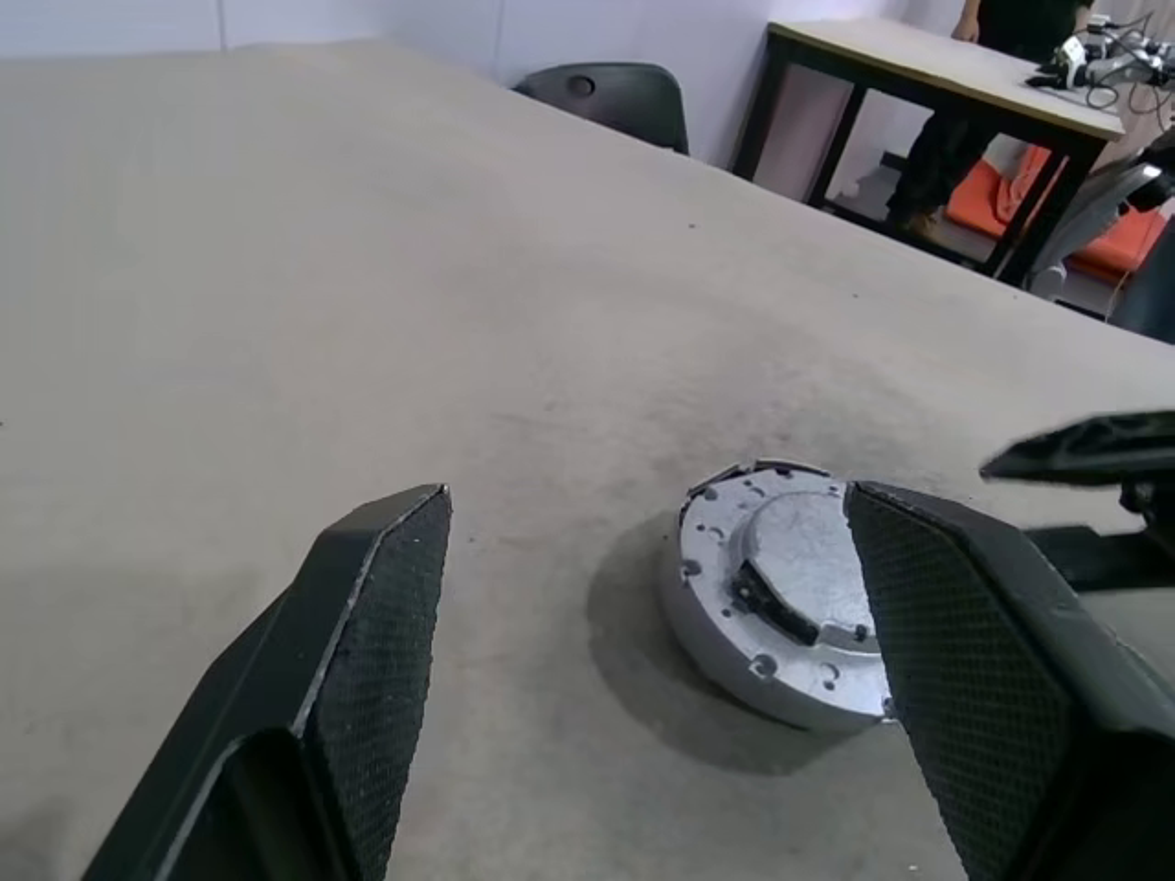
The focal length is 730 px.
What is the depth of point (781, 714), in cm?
19.4
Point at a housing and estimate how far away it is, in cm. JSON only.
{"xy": [735, 634], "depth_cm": 18.9}
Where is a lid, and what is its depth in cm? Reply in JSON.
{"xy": [810, 560], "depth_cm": 19.9}
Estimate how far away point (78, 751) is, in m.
0.160
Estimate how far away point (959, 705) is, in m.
0.075
